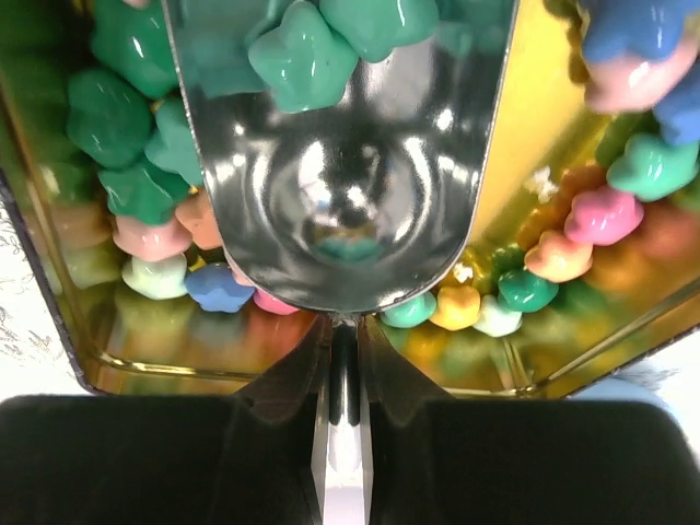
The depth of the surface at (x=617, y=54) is 9.3 centimetres.
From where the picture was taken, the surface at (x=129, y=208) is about 11.8 centimetres away.
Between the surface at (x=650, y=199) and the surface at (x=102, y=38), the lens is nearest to the surface at (x=102, y=38).
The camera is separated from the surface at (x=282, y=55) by 8.5 centimetres.
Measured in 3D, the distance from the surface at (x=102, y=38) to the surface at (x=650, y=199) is 15.1 centimetres.
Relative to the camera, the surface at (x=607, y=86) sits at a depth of 10.0 centimetres.
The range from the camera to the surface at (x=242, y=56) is 8.6 centimetres.
